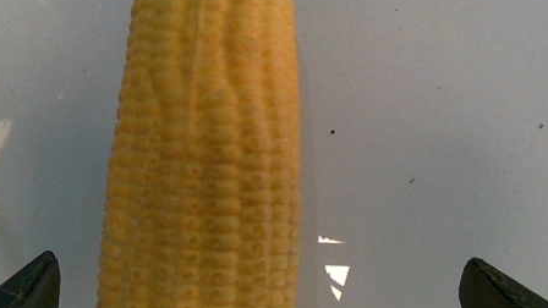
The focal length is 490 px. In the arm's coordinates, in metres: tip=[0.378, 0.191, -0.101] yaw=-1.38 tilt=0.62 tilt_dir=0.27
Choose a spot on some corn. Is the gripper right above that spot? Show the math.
Corn: pixel (208, 171)
Going straight down, the gripper lands at: (256, 269)
Gap right in the picture ≈ -0.011 m
Gap up in the picture ≈ 0.021 m
Picture right, in the arm's axes = (cos(yaw), sin(yaw)) = (cos(-1.38), sin(-1.38)) = (0.190, -0.982)
Picture up, in the arm's axes = (-sin(yaw), cos(yaw)) = (0.982, 0.190)
Move = gap right · picture right + gap up · picture up = -0.011 · (0.190, -0.982) + 0.021 · (0.982, 0.190) = (0.019, 0.015) m
New position = tip + move = (0.378, 0.191) + (0.019, 0.015) = (0.397, 0.206) m
Distance to move = √(0.019² + 0.015²) = 0.024 m
Lined up (within 0.02 m)? 0.024 ≥ 0.02, so no
